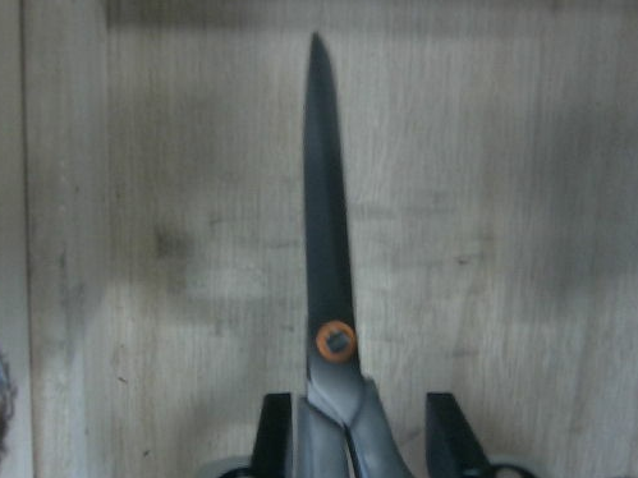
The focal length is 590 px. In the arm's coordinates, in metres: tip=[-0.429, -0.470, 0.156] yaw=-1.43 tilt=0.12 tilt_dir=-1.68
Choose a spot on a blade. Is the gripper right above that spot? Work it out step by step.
Blade: at (336, 381)
Spot straight below the gripper: (358, 429)
Error right in the image ≈ -0.007 m
Error up in the image ≈ 0.020 m
Image right, in the arm's axes = (cos(yaw), sin(yaw)) = (cos(-1.43), sin(-1.43)) = (0.140, -0.990)
Image up, in the arm's axes = (-sin(yaw), cos(yaw)) = (0.990, 0.140)
Move = error right × image right + error up × image up = -0.007 × (0.140, -0.990) + 0.020 × (0.990, 0.140) = (0.019, 0.010) m
New position = tip + move = (-0.429, -0.470) + (0.019, 0.010) = (-0.410, -0.460) m
Distance to move = √(0.019² + 0.010²) = 0.021 m
Lined up (within 0.02 m)? 0.021 ≥ 0.02, so no
